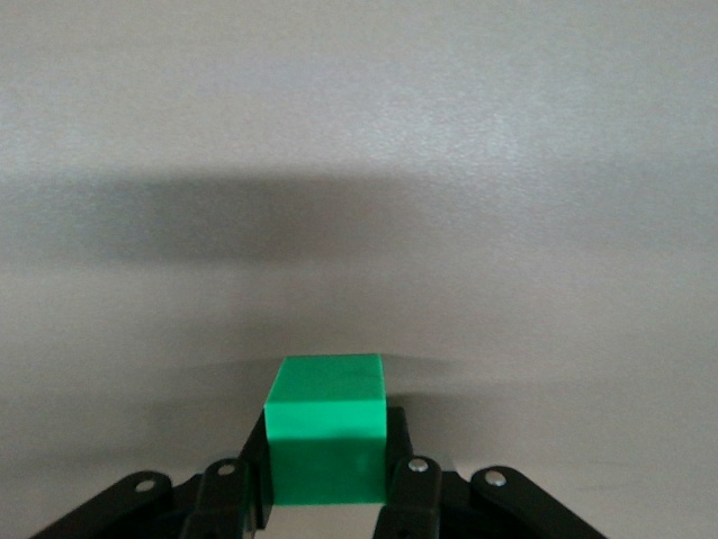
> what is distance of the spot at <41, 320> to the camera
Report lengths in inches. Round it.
It's 6 in away.
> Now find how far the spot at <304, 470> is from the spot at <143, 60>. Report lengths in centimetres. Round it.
Looks like 13 cm.
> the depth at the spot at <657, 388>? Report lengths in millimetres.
That's 158 mm.
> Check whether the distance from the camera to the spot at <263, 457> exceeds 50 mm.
yes
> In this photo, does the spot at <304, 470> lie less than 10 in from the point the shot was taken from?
yes
